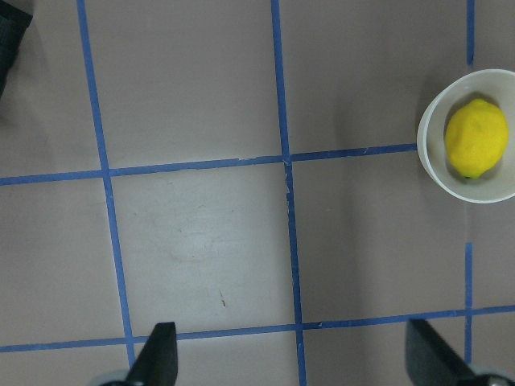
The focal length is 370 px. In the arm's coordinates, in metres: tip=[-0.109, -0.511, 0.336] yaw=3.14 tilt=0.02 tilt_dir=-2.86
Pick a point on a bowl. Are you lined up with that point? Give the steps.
Bowl: at (491, 84)
Where the gripper would land: (267, 209)
Offset right in the picture: about 0.268 m
Offset up in the picture: about 0.149 m
Picture right, in the arm's axes = (cos(yaw), sin(yaw)) = (cos(3.14), sin(3.14)) = (-1.000, 0.002)
Picture up, in the arm's axes = (-sin(yaw), cos(yaw)) = (-0.002, -1.000)
Move = offset right * picture right + offset up * picture up = 0.268 * (-1.000, 0.002) + 0.149 * (-0.002, -1.000) = (-0.268, -0.148) m
New position = tip + move = (-0.109, -0.511) + (-0.268, -0.148) = (-0.377, -0.659) m
Length of the move = sqrt((-0.268)^2 + (-0.148)^2) = 0.306 m
Lined up (within 0.02 m)? 0.306 >= 0.02, so no
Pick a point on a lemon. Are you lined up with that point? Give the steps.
Lemon: at (476, 136)
Where the gripper would land: (267, 209)
Offset right in the picture: about 0.243 m
Offset up in the picture: about 0.088 m
Picture right, in the arm's axes = (cos(yaw), sin(yaw)) = (cos(3.14), sin(3.14)) = (-1.000, 0.002)
Picture up, in the arm's axes = (-sin(yaw), cos(yaw)) = (-0.002, -1.000)
Move = offset right * picture right + offset up * picture up = 0.243 * (-1.000, 0.002) + 0.088 * (-0.002, -1.000) = (-0.243, -0.088) m
New position = tip + move = (-0.109, -0.511) + (-0.243, -0.088) = (-0.352, -0.599) m
Length of the move = sqrt((-0.243)^2 + (-0.088)^2) = 0.258 m
Lined up (within 0.02 m)? 0.258 >= 0.02, so no
